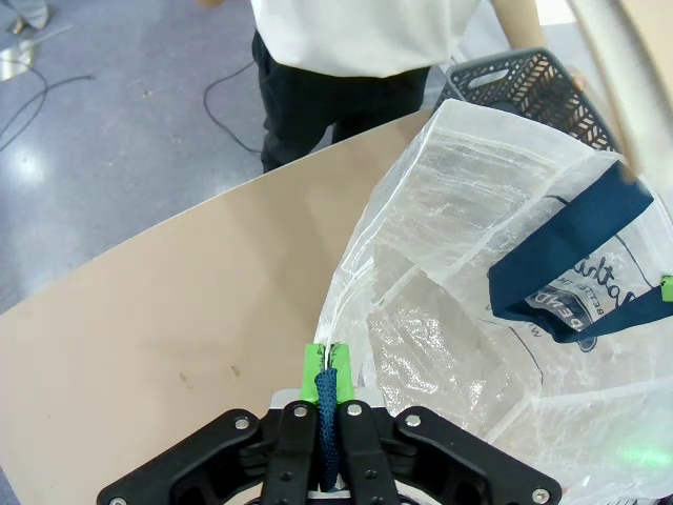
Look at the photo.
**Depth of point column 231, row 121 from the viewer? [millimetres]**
1450 mm.

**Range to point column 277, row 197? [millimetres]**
447 mm.

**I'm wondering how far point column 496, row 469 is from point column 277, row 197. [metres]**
0.41 m.

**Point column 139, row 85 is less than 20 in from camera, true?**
No.

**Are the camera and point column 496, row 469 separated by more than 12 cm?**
No.

